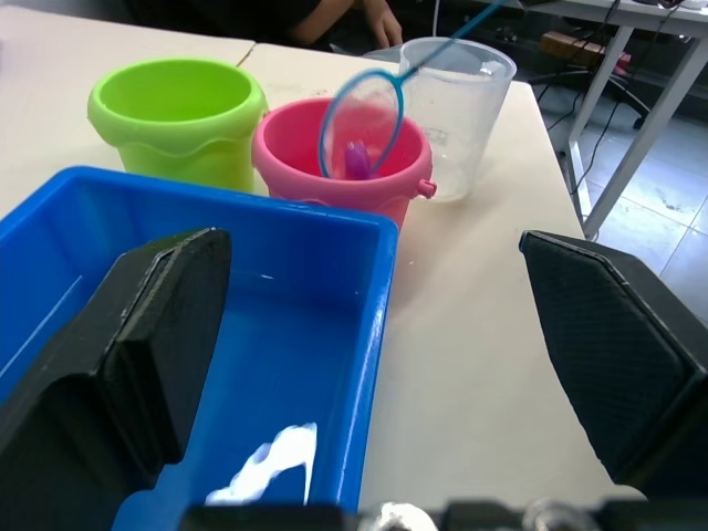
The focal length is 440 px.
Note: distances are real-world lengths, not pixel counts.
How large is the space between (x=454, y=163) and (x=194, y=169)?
20.3 cm

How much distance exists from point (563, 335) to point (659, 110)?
1.329m

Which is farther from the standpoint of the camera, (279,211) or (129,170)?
(129,170)

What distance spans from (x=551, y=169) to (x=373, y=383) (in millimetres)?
362

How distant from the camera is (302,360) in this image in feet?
0.794

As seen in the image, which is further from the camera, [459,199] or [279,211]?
[459,199]

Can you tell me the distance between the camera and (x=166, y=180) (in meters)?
0.236

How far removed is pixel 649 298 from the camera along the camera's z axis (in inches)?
2.53

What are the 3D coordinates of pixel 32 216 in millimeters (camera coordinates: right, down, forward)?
(-162, -24, 219)

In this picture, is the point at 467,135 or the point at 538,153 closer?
the point at 467,135

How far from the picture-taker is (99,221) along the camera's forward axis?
25.3cm

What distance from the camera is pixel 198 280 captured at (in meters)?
0.075

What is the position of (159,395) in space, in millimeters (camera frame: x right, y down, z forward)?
(-27, 19, 62)

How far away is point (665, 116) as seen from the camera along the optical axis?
110.4 cm

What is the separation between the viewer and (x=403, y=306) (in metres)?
0.292

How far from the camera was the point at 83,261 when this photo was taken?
25.4cm
